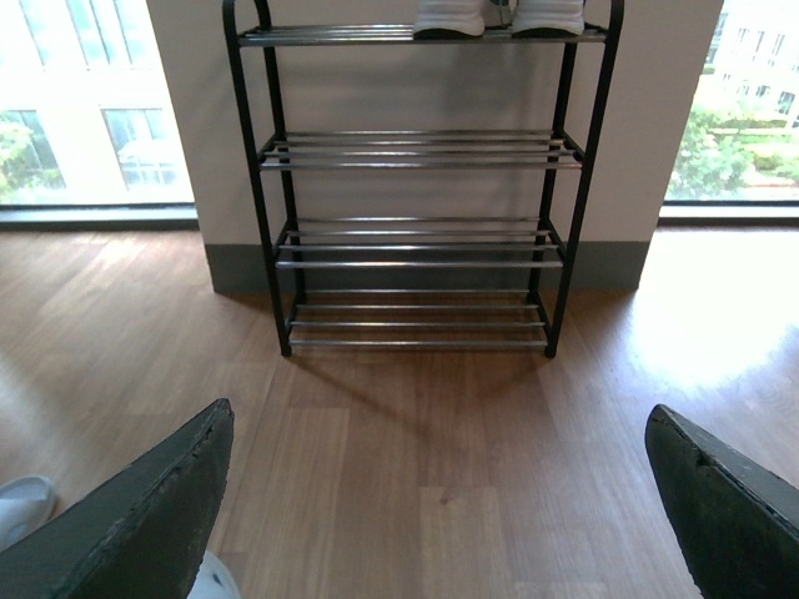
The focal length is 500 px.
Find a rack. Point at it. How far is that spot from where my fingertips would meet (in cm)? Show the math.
Where the fingertips would meet: pixel (438, 417), depth ≈ 10.0 cm
Rack: pixel (367, 315), depth ≈ 105.1 cm
Forward = object depth - fingertip depth = 105.1 - 10.0 = 95.1 cm
Right of the fingertips ≈ -7.5 cm
Down from the fingertips ≈ -0.2 cm
Straight-line distance = sqrt(forward^2 + right^2 + down^2) = sqrt(95.1^2 + (-7.5)^2 + (-0.2)^2) = 95.4 cm
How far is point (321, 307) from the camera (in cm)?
103.2
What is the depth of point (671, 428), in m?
0.092
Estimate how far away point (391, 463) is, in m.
0.726
